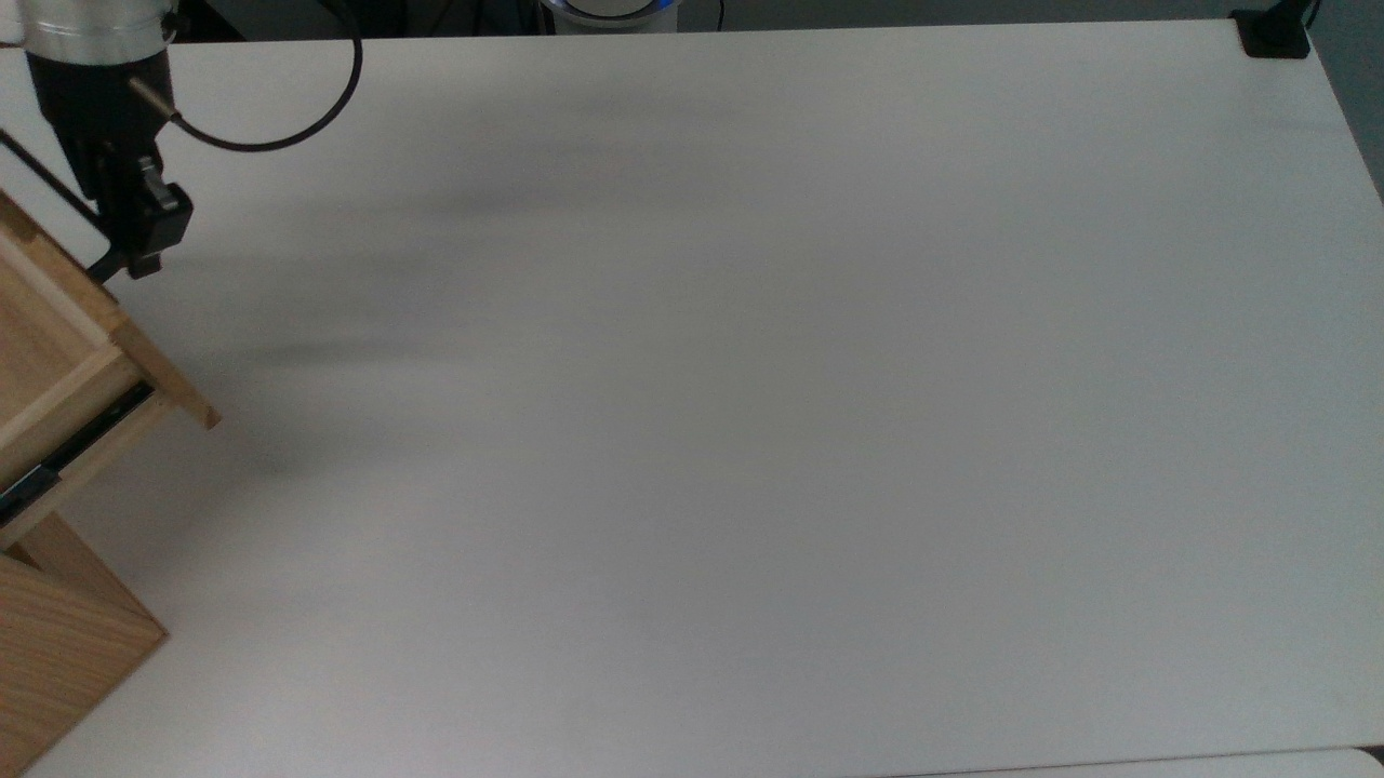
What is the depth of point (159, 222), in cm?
60.8
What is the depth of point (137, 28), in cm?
54.0
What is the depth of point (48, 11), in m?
0.513
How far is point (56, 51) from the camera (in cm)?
52.9
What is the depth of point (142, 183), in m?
0.606
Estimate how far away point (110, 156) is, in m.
0.605
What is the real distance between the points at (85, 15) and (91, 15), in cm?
0.3
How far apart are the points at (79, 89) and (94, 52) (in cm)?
3.2
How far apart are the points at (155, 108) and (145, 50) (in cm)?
4.4
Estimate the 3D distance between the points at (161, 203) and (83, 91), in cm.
7.7
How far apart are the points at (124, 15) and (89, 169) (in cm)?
14.1
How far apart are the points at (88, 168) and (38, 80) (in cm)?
7.8
